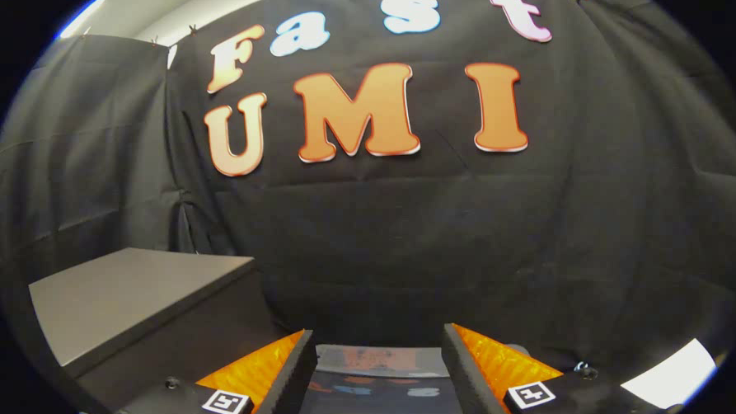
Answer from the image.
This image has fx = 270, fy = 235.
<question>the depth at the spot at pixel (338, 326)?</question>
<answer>98.4 centimetres</answer>
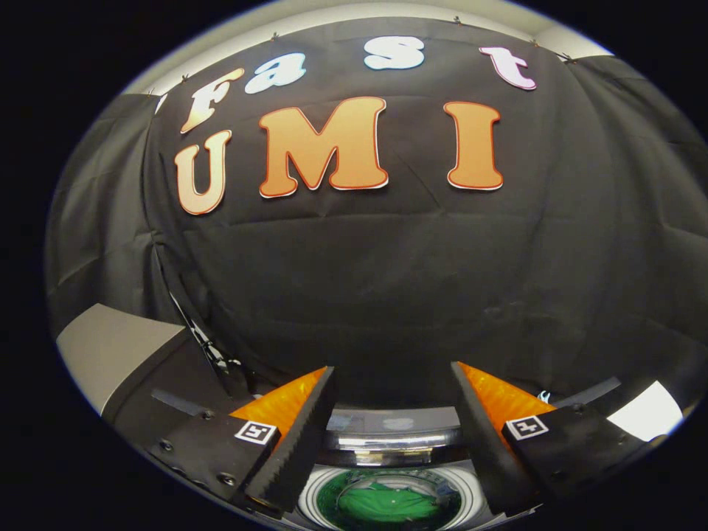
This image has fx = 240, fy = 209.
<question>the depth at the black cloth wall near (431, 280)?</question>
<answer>70.1 centimetres</answer>
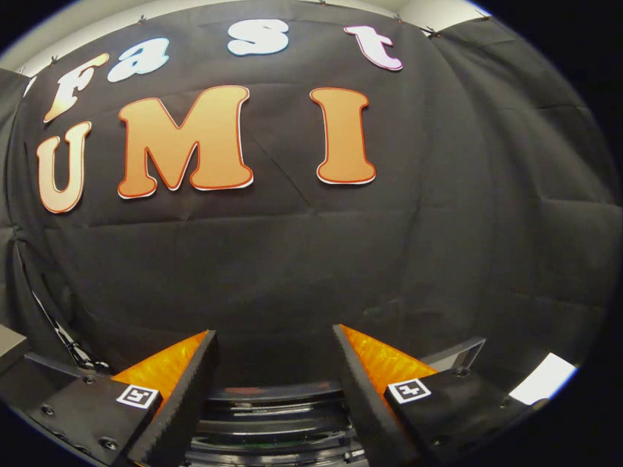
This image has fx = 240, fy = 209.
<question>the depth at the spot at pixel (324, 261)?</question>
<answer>66.3 centimetres</answer>
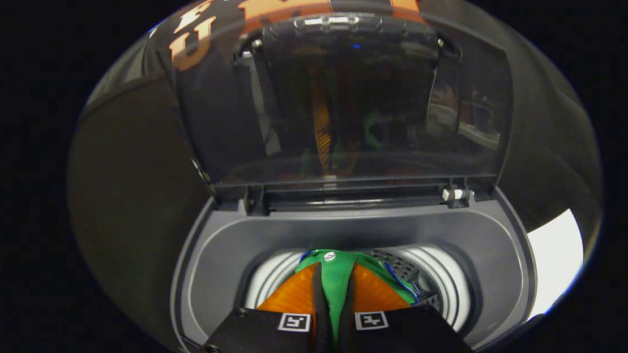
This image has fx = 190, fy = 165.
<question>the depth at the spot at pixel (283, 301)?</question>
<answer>8.0 centimetres</answer>
